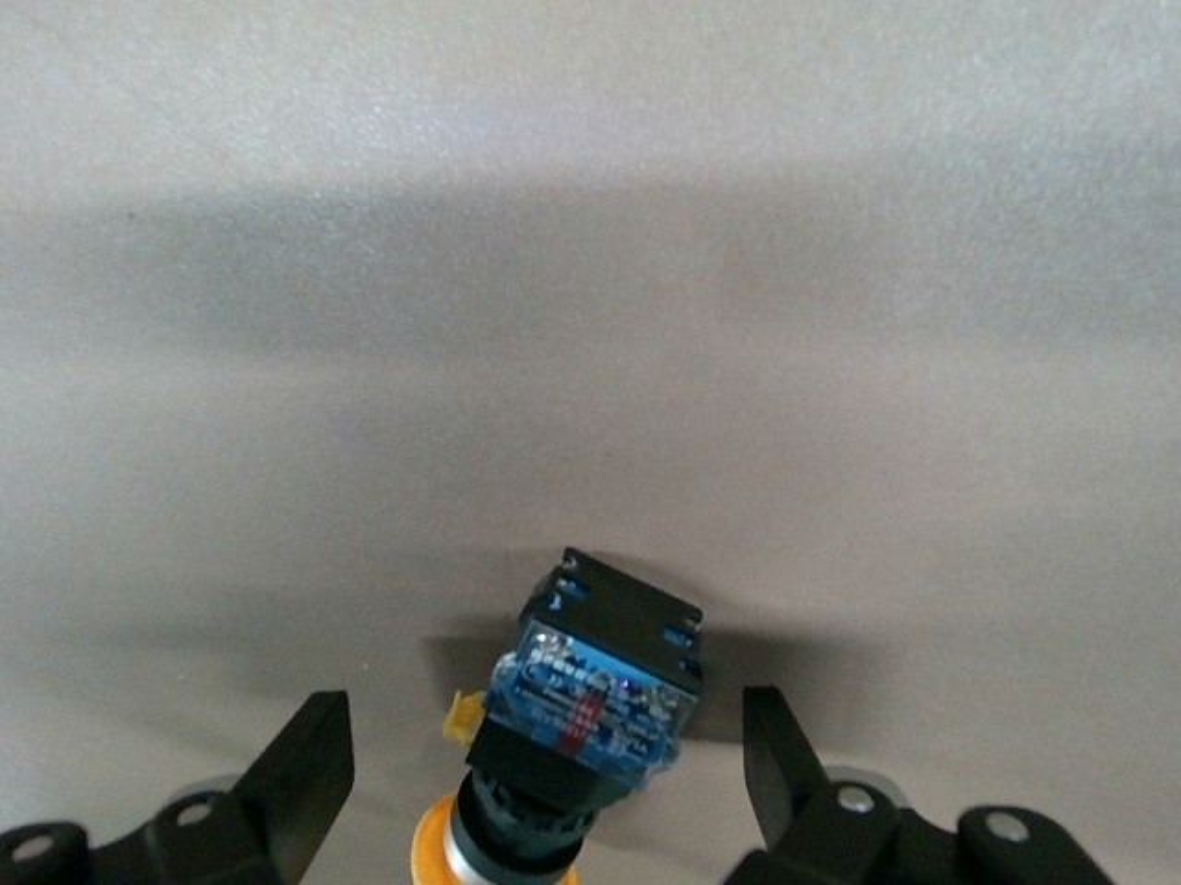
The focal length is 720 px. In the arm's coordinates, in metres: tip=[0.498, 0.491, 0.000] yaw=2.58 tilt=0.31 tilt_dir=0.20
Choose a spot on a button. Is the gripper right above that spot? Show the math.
Button: pixel (582, 708)
Spot straight below the gripper: (547, 705)
Error right in the image ≈ 0.016 m
Error up in the image ≈ 0.024 m
Image right, in the arm's axes = (cos(yaw), sin(yaw)) = (cos(2.58), sin(2.58)) = (-0.846, 0.533)
Image up, in the arm's axes = (-sin(yaw), cos(yaw)) = (-0.533, -0.846)
Move = error right · image right + error up · image up = 0.016 · (-0.846, 0.533) + 0.024 · (-0.533, -0.846) = (-0.026, -0.012) m
Target = tip + move = (0.498, 0.491) + (-0.026, -0.012) = (0.472, 0.479) m
Length of the move = √((-0.026)² + (-0.012)²) = 0.029 m
Lined up (within 0.02 m)? 0.029 ≥ 0.02, so no
